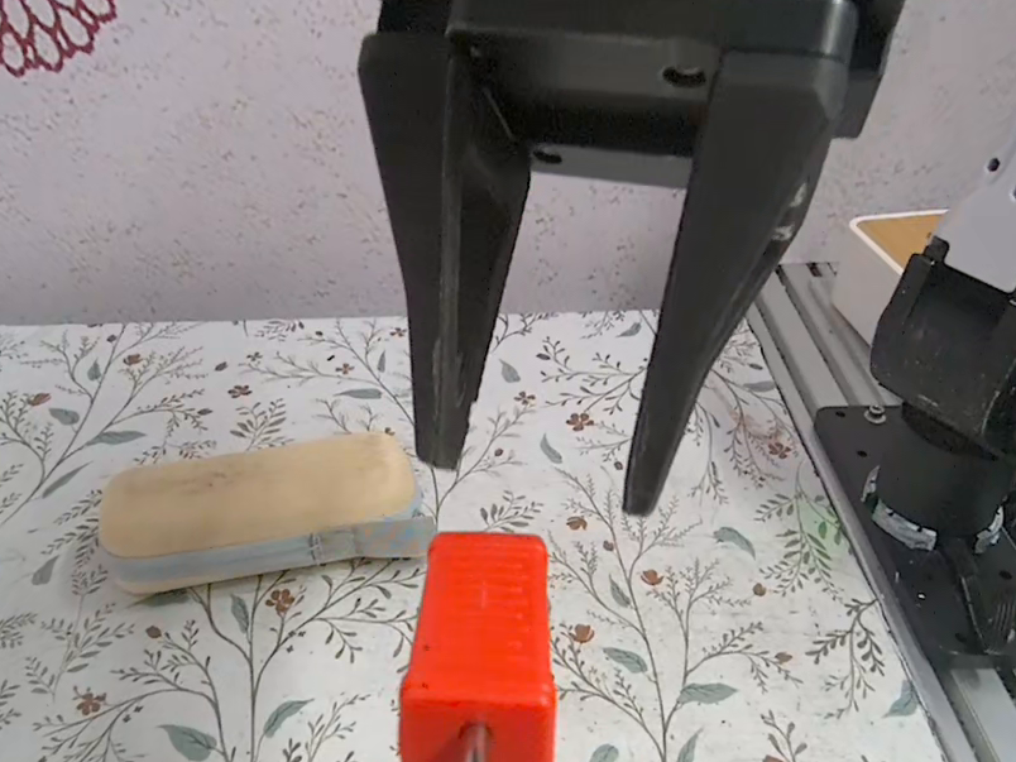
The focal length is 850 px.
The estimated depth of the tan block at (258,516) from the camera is 46.2 cm.
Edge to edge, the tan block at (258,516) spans 6.7 cm.
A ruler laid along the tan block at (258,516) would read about 17.5 cm.
